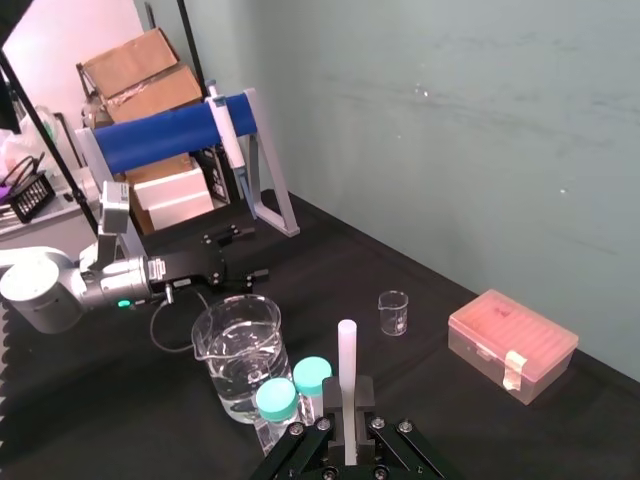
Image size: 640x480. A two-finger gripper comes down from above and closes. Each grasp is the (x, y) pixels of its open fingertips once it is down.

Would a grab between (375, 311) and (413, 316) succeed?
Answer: Yes

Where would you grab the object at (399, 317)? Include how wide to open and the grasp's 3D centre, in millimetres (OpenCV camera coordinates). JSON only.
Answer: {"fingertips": [[372, 316], [415, 317]], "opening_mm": 58, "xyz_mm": [96, 97, 541]}

